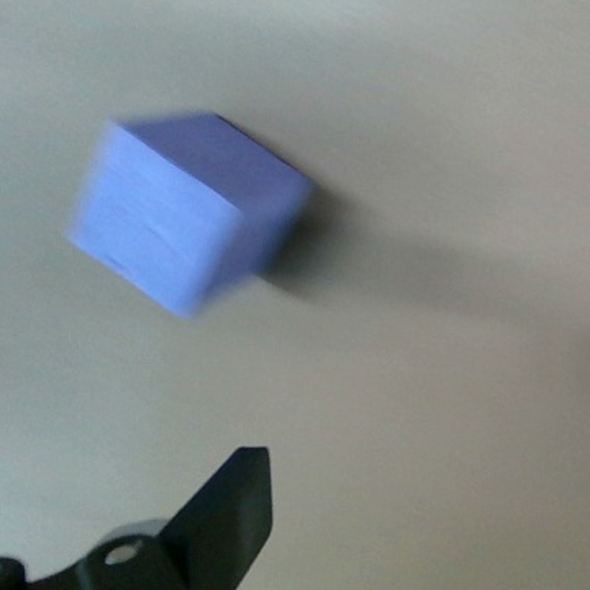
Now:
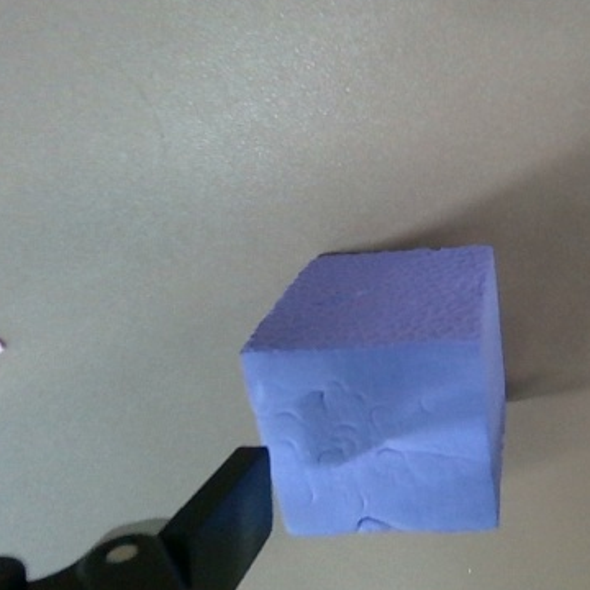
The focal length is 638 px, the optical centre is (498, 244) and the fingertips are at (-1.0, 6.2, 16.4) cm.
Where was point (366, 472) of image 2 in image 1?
[130, 232]
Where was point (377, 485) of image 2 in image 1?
[131, 243]
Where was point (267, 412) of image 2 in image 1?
[103, 162]
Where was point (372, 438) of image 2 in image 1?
[147, 218]
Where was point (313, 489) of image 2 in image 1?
[94, 217]
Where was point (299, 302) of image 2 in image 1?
[173, 126]
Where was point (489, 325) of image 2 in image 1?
[263, 214]
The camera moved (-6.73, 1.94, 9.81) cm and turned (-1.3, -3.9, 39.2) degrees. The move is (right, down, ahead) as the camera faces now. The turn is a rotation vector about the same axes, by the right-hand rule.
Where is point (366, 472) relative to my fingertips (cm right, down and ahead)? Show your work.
Same point in image 1: (130, 232)
Lens distortion: small
Corrected for the turn = (130, 232) rotated by (1.3, 3.9, -39.2) degrees = (251, 432)
Shift in x = 251 - 366 = -115 px
Pixels from centre = 251 - 498 = -247 px
Depth = (focal length * move right - pixels from centre * move ahead) / shift = (638 * (-6.73) - (-247) * 9.81) / (-115) = (-4293.74 - (-2423.07)) / (-115) = -1870.67 / (-115) = 16.3 cm
Right of the camera = (x - centre x) * depth / focal length = (366 - 498) * 16.3 / 638 = -3.4 cm
Down from the camera = (y - centre y) * depth / focal length = (472 - 244) * 16.3 / 638 = 5.8 cm
Offset = (right, down, depth) - fingertips = (-3.4, 5.8, 16.3) - (-1.0, 6.2, 16.4) = (-2.4, -0.4, -0.1) cm
Between the fingers? maybe
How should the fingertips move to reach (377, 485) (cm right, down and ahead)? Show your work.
Same point in image 1: (131, 243)
Lens distortion: small
Corrected for the turn = (131, 243) rotated by (1.3, 3.9, -39.2) degrees = (258, 440)
Shift in x = 258 - 377 = -119 px
Pixels from centre = 258 - 498 = -240 px
Depth = (focal length * move right - pixels from centre * move ahead) / shift = (638 * (-6.73) - (-240) * 9.81) / (-119) = (-4293.74 - (-2354.4)) / (-119) = -1939.34 / (-119) = 16.3 cm
Right of the camera = (x - centre x) * depth / focal length = (377 - 498) * 16.3 / 638 = -3.1 cm
Down from the camera = (y - centre y) * depth / focal length = (485 - 244) * 16.3 / 638 = 6.2 cm
Offset = (right, down, depth) - fingertips = (-3.1, 6.2, 16.3) - (-1.0, 6.2, 16.4) = (-2.1, 0.0, -0.1) cm
Between the fingers? maybe
